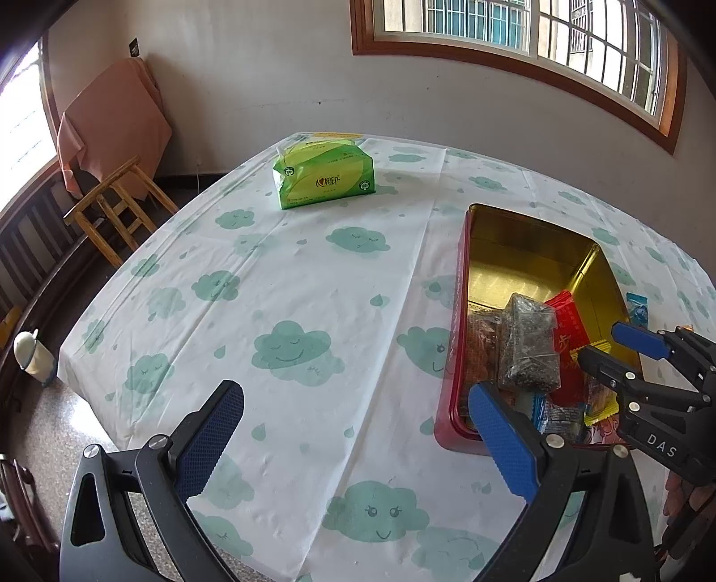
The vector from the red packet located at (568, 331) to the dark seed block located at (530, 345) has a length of 6.5 centimetres.
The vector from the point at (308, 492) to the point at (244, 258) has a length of 24.7 centimetres.
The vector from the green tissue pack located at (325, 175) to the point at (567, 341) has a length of 32.7 centimetres.
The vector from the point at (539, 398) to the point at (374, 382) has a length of 12.0 centimetres.
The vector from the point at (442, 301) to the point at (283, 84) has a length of 143.3 centimetres.
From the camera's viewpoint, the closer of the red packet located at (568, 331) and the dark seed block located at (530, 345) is the dark seed block.
